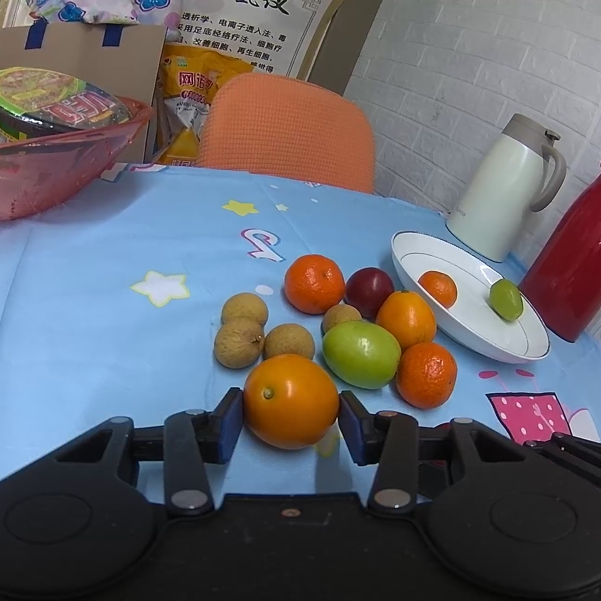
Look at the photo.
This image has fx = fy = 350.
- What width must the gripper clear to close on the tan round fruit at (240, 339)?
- 2.5 cm
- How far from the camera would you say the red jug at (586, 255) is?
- 33.5 cm
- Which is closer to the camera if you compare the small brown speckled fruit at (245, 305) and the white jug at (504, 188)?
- the small brown speckled fruit
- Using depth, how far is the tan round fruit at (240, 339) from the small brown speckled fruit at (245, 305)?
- 3.0 cm
